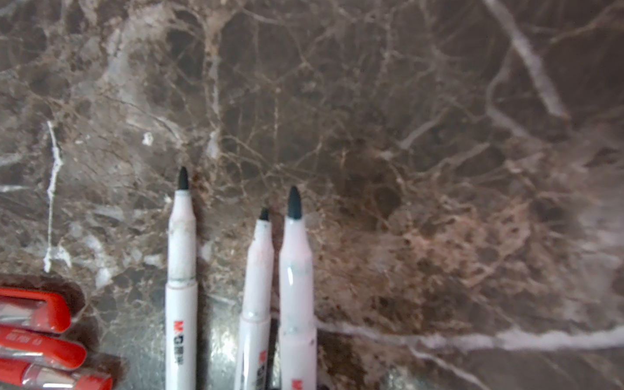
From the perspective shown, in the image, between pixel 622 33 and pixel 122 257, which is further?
pixel 122 257

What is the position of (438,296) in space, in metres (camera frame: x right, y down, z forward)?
(0.037, 0.028, 0.087)

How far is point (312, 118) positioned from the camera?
88mm

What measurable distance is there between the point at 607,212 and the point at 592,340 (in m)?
0.033

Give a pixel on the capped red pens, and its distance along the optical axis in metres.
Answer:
(14,348), 0.105 metres

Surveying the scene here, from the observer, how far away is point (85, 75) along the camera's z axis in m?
0.098

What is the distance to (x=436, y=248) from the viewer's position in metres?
0.086

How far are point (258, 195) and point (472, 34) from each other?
0.070 metres

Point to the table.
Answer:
[422, 132]

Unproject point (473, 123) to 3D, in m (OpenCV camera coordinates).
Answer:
(0.042, -0.017, 0.081)

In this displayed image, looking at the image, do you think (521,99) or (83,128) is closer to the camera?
(521,99)

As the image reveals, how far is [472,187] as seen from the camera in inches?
3.26

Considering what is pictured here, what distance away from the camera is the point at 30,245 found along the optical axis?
4.33 inches

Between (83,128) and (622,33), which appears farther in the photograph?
(83,128)

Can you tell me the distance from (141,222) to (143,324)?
3.7 centimetres

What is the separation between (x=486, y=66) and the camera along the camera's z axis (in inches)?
3.13

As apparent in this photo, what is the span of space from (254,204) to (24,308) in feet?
0.332

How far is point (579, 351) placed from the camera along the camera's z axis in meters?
0.083

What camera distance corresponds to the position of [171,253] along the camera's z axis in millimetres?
91
